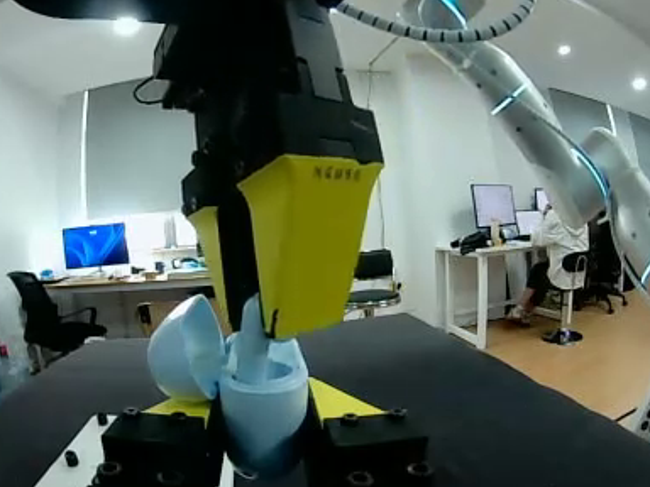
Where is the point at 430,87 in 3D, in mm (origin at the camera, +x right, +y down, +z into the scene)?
(975, -1356, 2841)

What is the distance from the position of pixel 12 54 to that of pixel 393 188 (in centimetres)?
331.4

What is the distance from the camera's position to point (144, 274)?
226.8 centimetres

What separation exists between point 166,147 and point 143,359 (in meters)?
2.659

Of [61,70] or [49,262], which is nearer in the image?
[61,70]

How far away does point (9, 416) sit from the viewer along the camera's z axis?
255 millimetres

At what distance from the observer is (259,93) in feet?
0.213

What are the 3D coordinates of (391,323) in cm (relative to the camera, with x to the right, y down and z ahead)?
(13.2, 15.4, 67.3)

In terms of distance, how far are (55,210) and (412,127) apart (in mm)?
3249

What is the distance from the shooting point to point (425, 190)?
2.859 m

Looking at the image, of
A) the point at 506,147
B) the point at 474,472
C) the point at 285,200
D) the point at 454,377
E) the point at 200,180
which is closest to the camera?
the point at 285,200

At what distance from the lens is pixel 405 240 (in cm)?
306.2

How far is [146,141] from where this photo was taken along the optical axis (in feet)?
8.896

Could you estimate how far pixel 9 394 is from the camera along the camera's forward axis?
30.9cm

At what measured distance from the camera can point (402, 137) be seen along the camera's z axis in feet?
10.091

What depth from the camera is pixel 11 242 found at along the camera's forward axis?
1.859 metres

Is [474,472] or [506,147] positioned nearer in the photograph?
[474,472]

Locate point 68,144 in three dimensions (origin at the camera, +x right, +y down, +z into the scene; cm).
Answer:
(-231.7, -94.4, 257.2)

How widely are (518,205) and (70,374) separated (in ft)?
11.797

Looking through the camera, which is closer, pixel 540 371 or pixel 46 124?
pixel 540 371

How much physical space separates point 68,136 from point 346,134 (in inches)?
140.50

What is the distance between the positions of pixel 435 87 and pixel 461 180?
0.844 metres

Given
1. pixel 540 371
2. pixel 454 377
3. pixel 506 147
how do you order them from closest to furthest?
pixel 454 377 < pixel 540 371 < pixel 506 147
